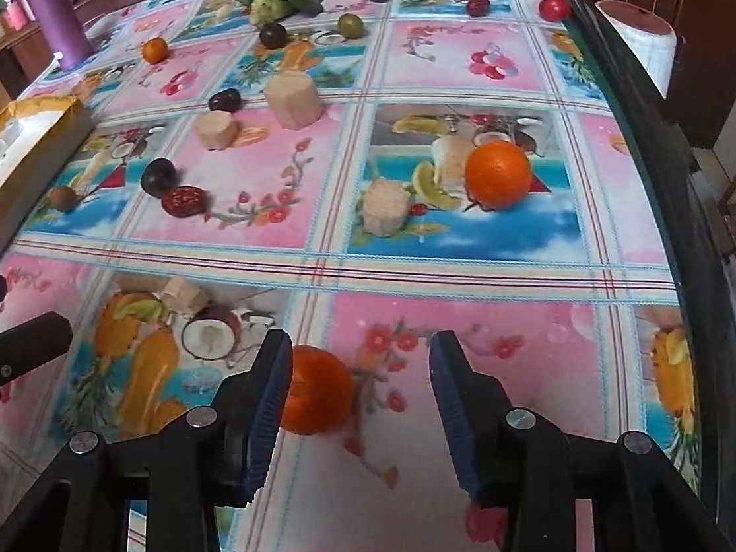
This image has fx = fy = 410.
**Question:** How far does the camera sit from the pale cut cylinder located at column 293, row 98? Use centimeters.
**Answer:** Somewhere near 25 centimeters.

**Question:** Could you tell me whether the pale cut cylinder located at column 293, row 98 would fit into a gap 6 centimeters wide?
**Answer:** yes

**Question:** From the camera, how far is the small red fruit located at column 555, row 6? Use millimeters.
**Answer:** Roughly 324 millimeters from the viewpoint.

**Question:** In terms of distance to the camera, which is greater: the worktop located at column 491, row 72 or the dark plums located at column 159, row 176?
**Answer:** The more distant is the worktop.

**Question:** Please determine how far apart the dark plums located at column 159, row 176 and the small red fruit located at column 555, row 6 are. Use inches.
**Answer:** Around 15 inches.

